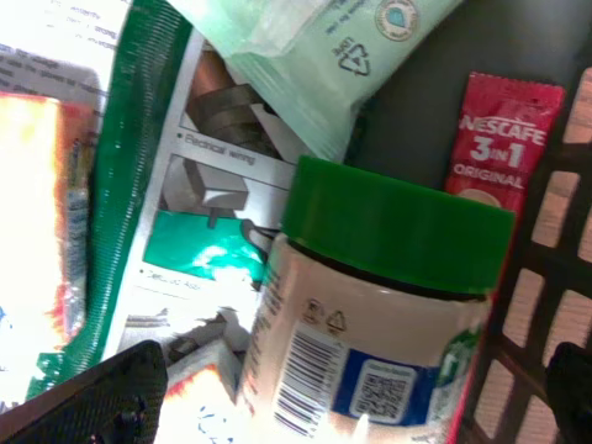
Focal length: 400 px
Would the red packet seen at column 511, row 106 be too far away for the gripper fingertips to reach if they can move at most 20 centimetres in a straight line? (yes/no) No
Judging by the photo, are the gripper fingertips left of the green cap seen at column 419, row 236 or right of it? Left
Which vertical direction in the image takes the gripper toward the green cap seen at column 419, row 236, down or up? Up
